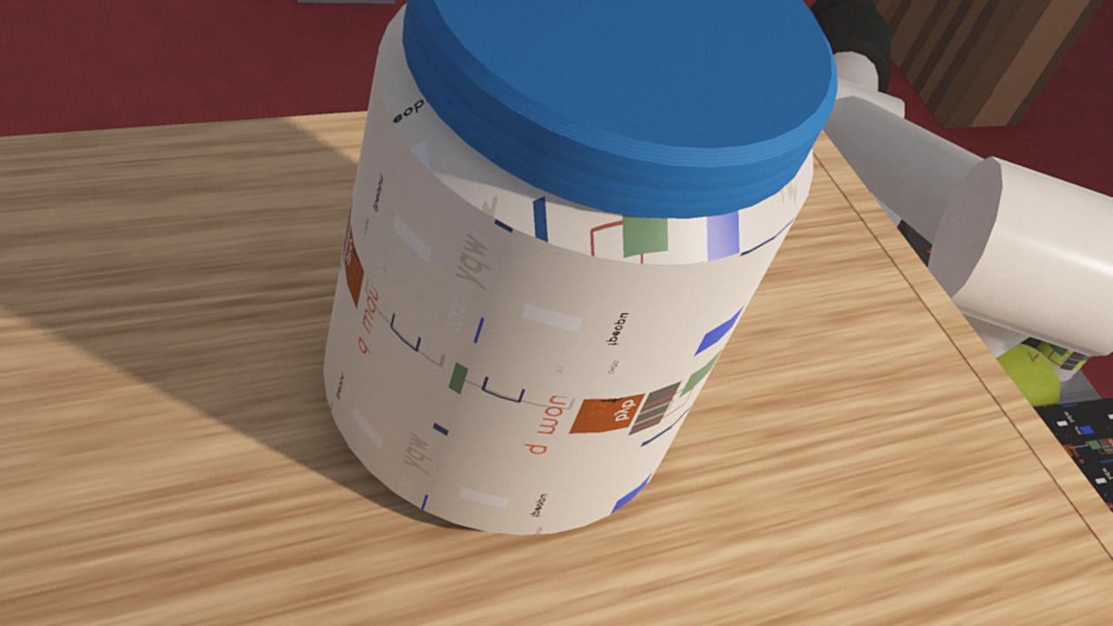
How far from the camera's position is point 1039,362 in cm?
93.9

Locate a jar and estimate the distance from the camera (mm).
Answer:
[561,240], 188 mm

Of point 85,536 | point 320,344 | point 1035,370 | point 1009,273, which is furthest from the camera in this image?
point 1035,370

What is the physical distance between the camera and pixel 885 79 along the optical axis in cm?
100.0

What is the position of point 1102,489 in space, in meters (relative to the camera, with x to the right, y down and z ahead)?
(0.394, 0.127, 0.873)

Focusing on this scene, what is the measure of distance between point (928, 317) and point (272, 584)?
195 millimetres

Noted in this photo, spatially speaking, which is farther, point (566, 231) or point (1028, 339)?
point (1028, 339)

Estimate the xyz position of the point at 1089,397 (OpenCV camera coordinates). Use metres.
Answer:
(0.454, 0.072, 1.030)

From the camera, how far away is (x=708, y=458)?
283 mm

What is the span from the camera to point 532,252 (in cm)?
19.1

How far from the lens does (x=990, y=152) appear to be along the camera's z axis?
241.7cm

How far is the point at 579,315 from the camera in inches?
7.83

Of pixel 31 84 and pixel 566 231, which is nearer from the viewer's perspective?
pixel 566 231

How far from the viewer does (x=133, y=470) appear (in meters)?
0.244

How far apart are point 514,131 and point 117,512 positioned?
0.118m

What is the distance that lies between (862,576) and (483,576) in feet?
0.286

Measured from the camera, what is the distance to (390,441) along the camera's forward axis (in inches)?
9.43

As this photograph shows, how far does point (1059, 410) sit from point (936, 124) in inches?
64.20
